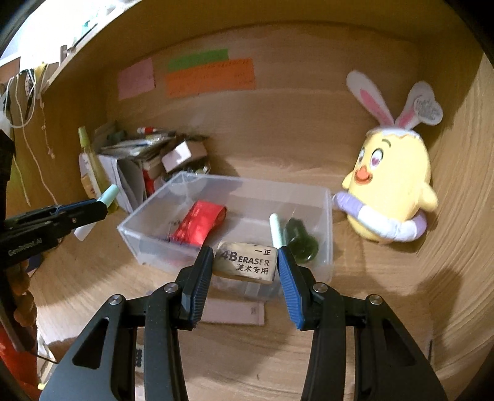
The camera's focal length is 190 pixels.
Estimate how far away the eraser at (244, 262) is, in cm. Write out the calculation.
Physical span ≈ 2.4 cm
Edge pixels: (242, 280), (248, 243)
Apparent span = √((248 − 242)² + (280 − 243)²) = 37 px
Distance from the camera = focal length × physical span / apparent span = 190 × 2.4 / 37 = 12.3 cm
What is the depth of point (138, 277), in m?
0.24
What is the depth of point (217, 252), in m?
0.12
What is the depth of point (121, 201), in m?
0.38
